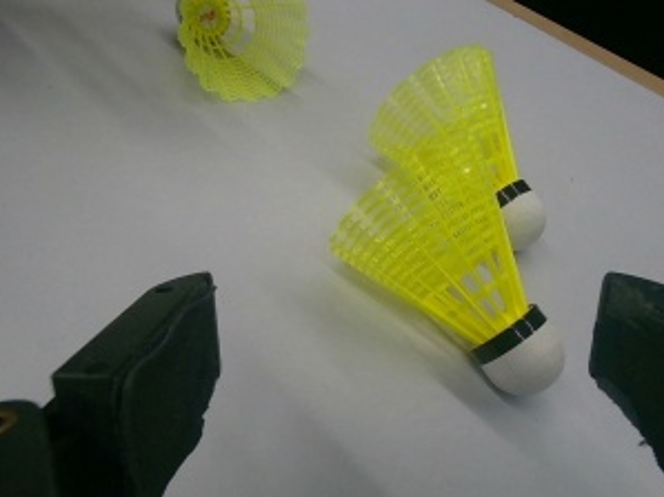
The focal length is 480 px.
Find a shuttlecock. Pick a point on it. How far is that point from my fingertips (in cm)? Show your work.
Where the fingertips would meet: at (403, 294), depth ≈ 11.2 cm
Shuttlecock: at (243, 36), depth ≈ 25.8 cm
Forward = object depth - fingertip depth = 25.8 - 11.2 = 14.6 cm
Right of the fingertips ≈ -7.4 cm
Down from the fingertips ≈ -13.0 cm
Total distance = √(forward² + right² + down²) = √(14.6² + (-7.4)² + (-13.0)²) = 20.9 cm
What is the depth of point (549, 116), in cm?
30.0
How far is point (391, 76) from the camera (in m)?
0.294
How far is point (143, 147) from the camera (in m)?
0.208
